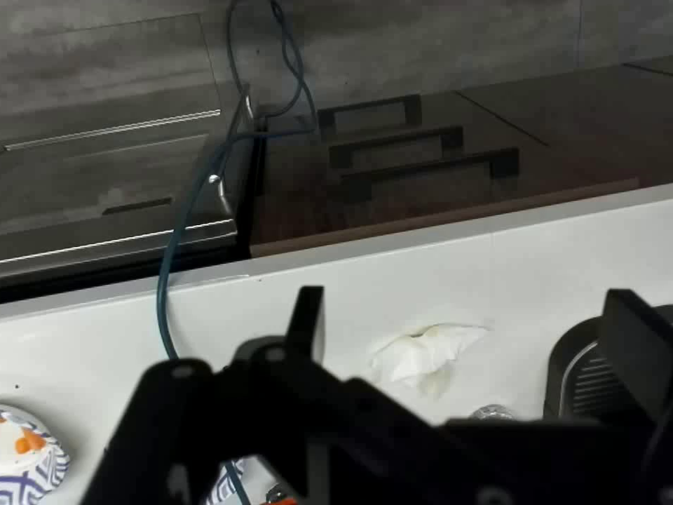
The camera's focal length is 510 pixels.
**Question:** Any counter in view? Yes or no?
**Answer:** Yes.

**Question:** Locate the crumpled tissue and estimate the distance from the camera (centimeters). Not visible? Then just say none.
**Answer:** [424, 354], 56.4 centimetres

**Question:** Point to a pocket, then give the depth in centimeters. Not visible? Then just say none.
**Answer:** none

